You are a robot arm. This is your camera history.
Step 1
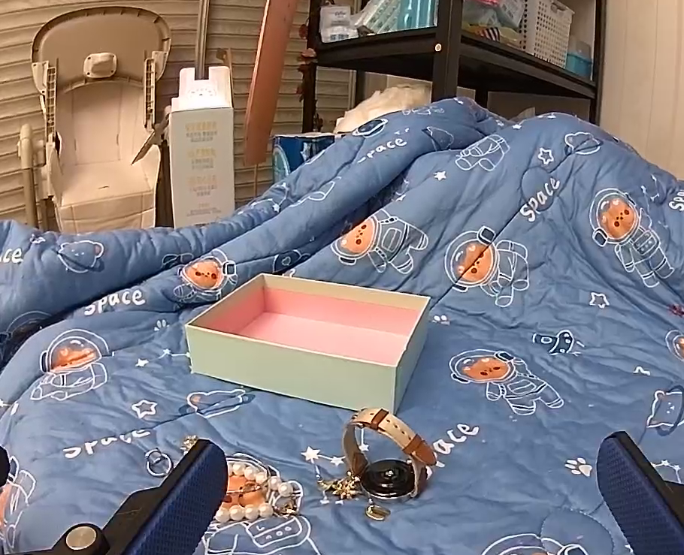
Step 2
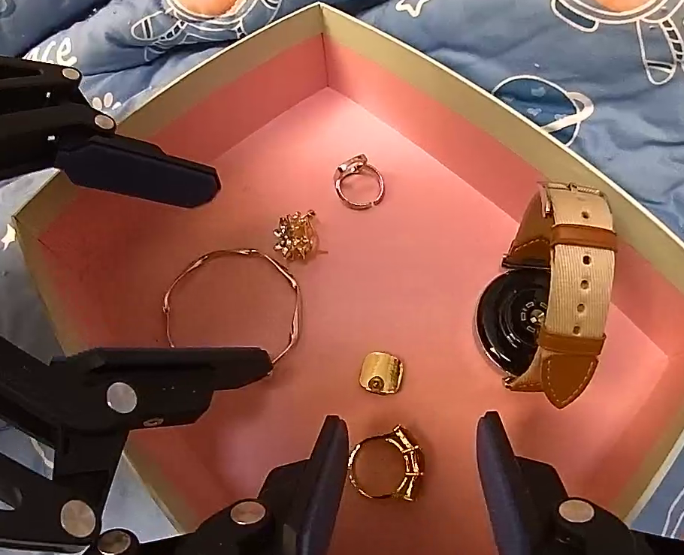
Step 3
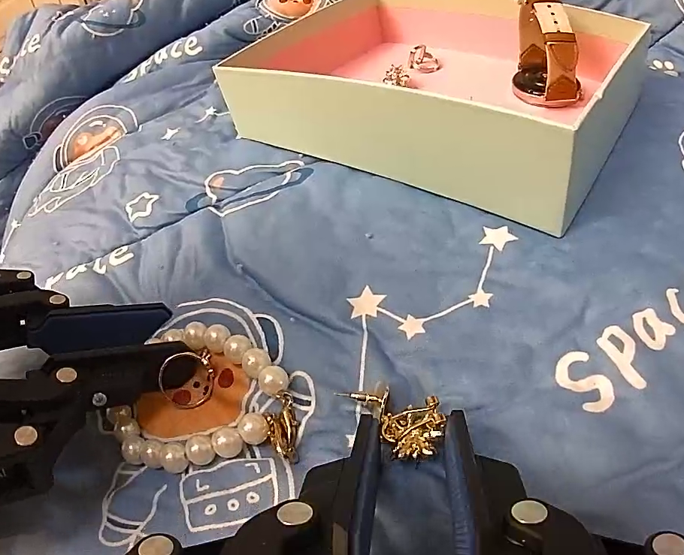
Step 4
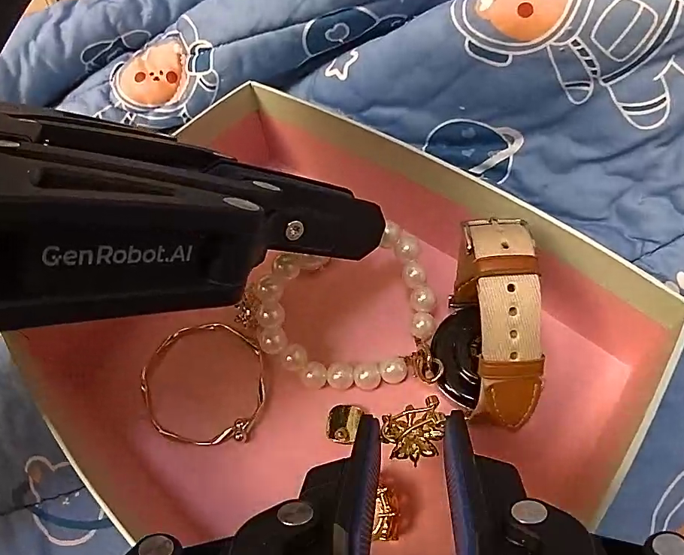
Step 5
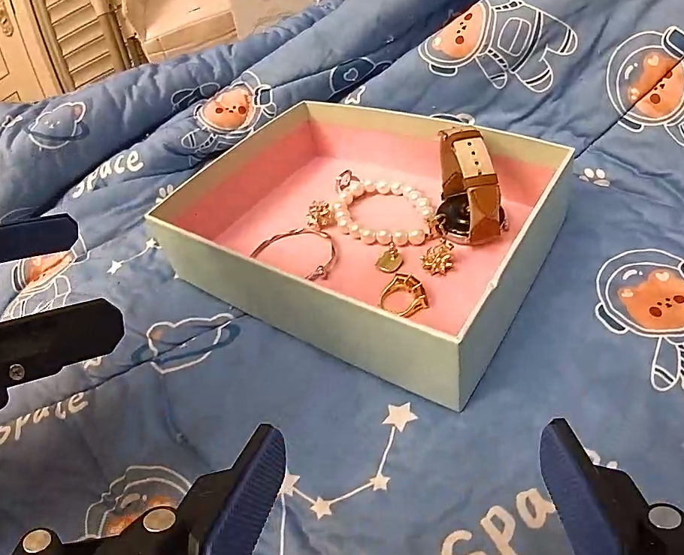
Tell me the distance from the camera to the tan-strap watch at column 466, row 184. 224 millimeters.
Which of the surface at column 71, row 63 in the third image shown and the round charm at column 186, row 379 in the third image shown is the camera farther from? The surface at column 71, row 63 in the third image shown.
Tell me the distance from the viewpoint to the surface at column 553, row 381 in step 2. 108 millimeters.
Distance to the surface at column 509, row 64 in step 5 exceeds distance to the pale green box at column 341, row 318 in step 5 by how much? 102 millimeters.
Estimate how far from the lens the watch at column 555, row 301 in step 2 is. 103 millimeters.
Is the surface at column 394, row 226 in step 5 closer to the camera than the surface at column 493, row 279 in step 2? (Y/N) N.
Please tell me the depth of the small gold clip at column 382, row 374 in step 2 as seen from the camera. 146 millimeters.
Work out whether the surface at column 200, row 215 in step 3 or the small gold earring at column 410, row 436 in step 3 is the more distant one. The surface at column 200, row 215 in step 3.
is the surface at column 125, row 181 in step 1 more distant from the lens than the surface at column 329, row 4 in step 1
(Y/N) Y.
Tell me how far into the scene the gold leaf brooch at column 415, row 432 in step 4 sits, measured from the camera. 132 millimeters.
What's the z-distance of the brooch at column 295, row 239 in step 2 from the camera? 166 millimeters.
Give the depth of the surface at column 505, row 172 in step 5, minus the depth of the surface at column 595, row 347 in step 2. 160 millimeters.
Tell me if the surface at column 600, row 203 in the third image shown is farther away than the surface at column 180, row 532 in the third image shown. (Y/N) Y.
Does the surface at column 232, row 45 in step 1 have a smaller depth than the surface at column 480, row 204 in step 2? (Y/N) N.
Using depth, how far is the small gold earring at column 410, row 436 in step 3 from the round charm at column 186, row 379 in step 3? 82 millimeters.
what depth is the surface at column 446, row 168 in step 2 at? 183 millimeters.
